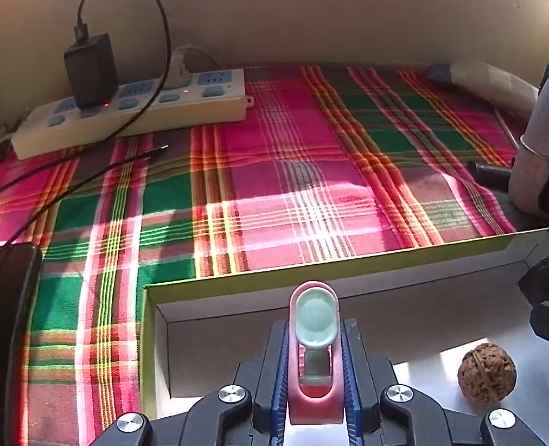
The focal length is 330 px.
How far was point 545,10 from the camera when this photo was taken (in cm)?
33.6

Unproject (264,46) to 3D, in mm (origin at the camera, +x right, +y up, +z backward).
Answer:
(-18, 223, -382)

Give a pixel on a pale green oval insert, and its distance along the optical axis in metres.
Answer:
(315,337), 0.101 metres

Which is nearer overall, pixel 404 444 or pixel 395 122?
pixel 404 444

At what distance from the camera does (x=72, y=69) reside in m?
0.248

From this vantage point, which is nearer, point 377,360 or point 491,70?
point 377,360

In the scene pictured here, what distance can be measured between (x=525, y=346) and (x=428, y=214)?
0.115 m

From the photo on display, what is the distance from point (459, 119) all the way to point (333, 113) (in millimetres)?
154

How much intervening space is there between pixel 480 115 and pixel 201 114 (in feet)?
1.063

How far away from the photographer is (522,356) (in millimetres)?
142

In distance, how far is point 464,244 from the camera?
6.15 inches

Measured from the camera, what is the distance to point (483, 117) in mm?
339

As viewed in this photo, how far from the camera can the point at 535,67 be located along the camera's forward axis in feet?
1.358

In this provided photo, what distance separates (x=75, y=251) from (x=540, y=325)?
0.904ft

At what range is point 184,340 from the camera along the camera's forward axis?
156 millimetres

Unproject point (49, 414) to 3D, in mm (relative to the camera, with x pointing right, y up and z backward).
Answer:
(-123, -96, -125)

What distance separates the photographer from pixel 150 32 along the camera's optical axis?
336mm
